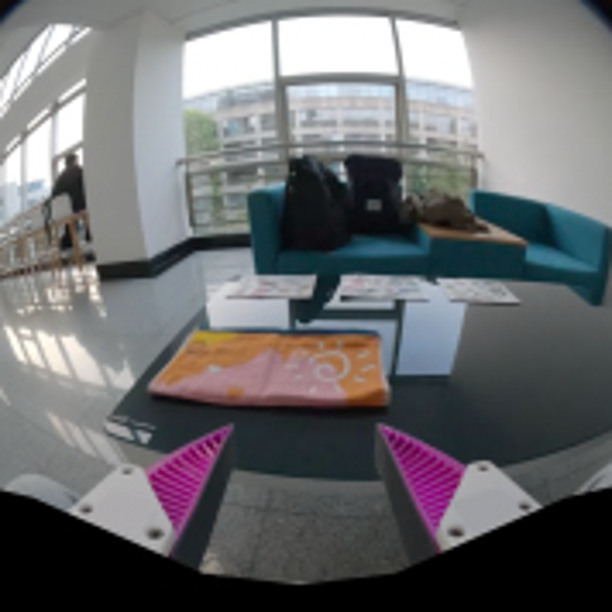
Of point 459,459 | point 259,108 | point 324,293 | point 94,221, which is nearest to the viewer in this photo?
point 459,459

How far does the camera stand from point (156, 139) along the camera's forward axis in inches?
92.75

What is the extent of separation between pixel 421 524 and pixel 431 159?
3246 millimetres

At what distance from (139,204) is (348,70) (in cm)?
248.1

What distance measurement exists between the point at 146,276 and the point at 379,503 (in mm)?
2673

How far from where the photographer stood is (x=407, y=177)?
2.757m

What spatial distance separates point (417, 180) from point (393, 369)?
113.71 inches

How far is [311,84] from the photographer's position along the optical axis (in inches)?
98.79

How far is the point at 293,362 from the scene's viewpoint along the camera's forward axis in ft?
1.477

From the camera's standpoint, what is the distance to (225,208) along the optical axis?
3.144 meters

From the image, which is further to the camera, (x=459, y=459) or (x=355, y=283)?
(x=355, y=283)

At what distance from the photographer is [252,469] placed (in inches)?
11.38

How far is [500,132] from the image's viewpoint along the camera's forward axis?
6.172 ft

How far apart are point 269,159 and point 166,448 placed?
3100 mm

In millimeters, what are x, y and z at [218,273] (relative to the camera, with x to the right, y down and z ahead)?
(-742, -280, 2475)

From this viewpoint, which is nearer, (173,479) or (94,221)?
(173,479)

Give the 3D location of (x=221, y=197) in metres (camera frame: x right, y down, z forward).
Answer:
(-0.927, -1.206, 3.100)

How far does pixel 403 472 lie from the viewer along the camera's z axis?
10.1 centimetres

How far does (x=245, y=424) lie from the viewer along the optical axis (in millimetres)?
351

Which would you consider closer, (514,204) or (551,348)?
(551,348)

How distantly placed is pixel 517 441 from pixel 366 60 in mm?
3409

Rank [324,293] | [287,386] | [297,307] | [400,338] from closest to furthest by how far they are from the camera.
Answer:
1. [287,386]
2. [400,338]
3. [297,307]
4. [324,293]

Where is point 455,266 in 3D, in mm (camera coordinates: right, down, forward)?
(579, -155, 1058)
